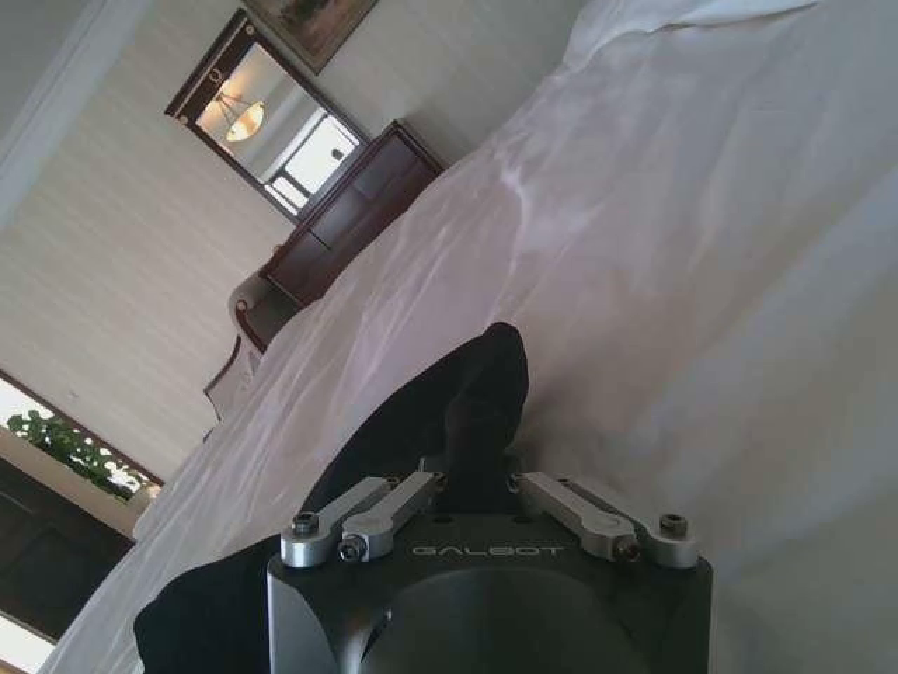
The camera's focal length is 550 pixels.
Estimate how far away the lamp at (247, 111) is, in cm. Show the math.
True span ≈ 24.2 cm
Opposite edges: (225, 117), (264, 108)
Apparent span = √((264 − 225)² + (117 − 108)²) = 40 px
Depth = focal length × true span / apparent span = 550 × 24.2 / 40 = 332.8 cm
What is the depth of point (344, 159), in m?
3.302
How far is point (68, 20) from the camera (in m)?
2.884
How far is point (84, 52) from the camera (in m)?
3.065
